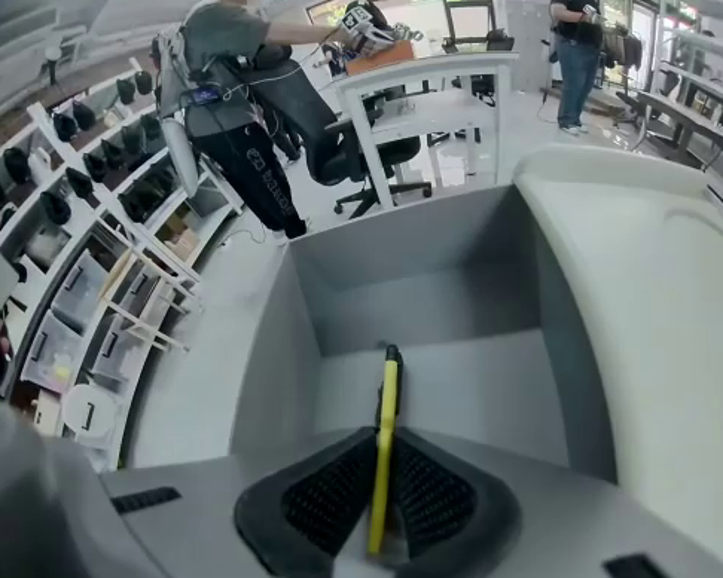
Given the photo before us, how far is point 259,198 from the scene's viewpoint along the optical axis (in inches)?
43.04

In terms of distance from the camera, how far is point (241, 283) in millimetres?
1478

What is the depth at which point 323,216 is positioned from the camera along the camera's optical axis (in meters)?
1.621

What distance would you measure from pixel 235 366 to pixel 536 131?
324.5 cm

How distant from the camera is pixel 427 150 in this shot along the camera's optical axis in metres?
1.808

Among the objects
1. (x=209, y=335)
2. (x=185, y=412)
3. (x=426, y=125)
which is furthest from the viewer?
(x=209, y=335)

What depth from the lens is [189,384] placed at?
1.093 meters

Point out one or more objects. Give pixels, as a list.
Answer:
- white round counter (705, 391)
- open grey box (415, 265)
- thin yellow knife (387, 391)

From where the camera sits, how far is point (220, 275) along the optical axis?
1.661 metres

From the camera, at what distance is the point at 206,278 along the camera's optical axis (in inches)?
68.33

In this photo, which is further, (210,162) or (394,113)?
(210,162)

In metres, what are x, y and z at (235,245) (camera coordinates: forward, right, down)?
(1.867, -1.110, -0.397)

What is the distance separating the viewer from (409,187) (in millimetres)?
1335

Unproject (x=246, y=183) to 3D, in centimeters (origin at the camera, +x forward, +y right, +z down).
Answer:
(100.6, -56.4, -52.1)

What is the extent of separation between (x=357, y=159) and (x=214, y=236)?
2.047 metres

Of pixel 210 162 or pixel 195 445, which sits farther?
pixel 210 162

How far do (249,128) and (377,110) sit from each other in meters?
0.565

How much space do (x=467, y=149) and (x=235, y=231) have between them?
2111 millimetres
